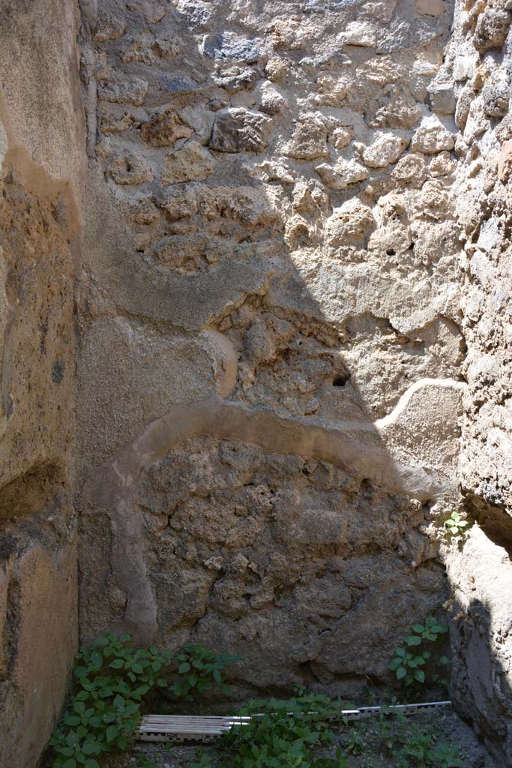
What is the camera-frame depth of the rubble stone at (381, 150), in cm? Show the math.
Opposite edges: (367, 167), (400, 136)
Physical size across the view ≈ 13.2 cm
Apparent size = √((400 - 367)² + (167 - 136)²) = 45 px
Focal length ≈ 580 px
Depth = focal length · physical size / apparent size = 580 · 13.2 / 45 = 170.1 cm
